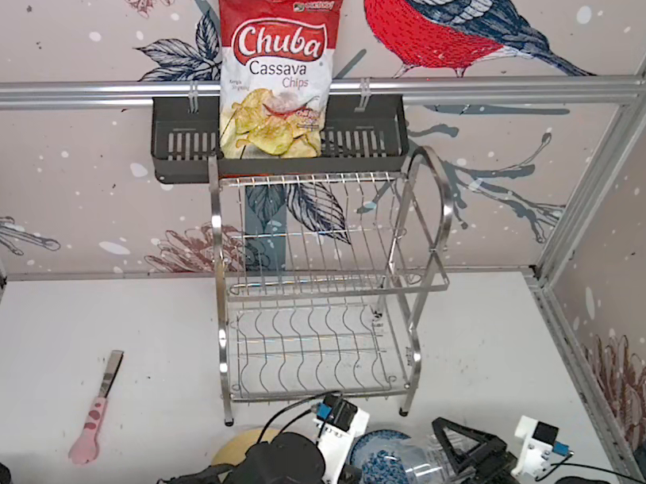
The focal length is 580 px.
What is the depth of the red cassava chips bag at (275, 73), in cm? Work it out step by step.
Physical size ≈ 16.5 cm
Endpoints: (220, 73), (330, 73)
Size in pixels = 330 − 220 = 110 px
Depth = focal length × physical size / size in pixels = 580 × 16.5 / 110 = 87.0 cm
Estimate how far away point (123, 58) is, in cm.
92.8
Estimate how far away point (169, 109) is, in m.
0.938
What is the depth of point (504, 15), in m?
0.891
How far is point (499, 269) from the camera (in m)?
1.285
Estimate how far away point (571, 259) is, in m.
1.199
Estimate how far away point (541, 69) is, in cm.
94.6
